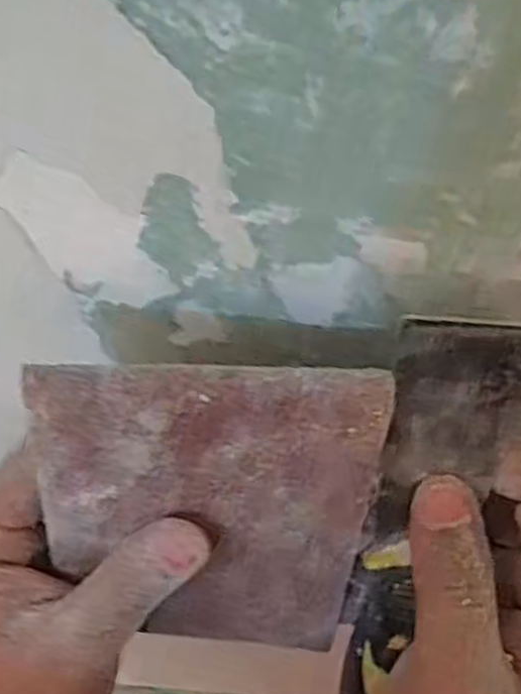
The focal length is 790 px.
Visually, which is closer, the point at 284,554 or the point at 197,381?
the point at 197,381

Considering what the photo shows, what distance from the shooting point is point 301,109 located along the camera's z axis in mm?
189

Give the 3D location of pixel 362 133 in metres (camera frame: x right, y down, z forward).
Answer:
(0.022, -0.046, 0.192)

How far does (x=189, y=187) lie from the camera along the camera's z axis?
0.692 ft

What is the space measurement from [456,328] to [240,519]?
0.086 metres

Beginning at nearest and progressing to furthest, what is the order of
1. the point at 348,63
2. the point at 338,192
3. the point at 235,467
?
the point at 348,63, the point at 338,192, the point at 235,467

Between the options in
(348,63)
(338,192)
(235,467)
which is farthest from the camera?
(235,467)

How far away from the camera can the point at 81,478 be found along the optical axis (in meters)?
0.227

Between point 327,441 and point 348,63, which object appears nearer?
point 348,63

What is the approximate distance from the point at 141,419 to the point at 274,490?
0.047m

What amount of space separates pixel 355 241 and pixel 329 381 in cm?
3.7

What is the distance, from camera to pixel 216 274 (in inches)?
9.27

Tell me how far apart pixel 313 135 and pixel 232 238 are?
4.0 cm

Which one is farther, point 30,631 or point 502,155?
point 30,631

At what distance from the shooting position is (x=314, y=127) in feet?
0.629

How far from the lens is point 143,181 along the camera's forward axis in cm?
21.0

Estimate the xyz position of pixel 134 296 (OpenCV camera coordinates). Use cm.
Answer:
(-3.9, -1.4, 24.6)

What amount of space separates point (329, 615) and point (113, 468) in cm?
9.7

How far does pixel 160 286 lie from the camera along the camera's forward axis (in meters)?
0.242

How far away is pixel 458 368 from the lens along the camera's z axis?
218mm

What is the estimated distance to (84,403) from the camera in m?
0.211

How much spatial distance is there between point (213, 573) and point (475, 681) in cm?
8.8

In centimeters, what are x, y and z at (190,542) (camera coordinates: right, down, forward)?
(-2.1, 6.0, 23.4)
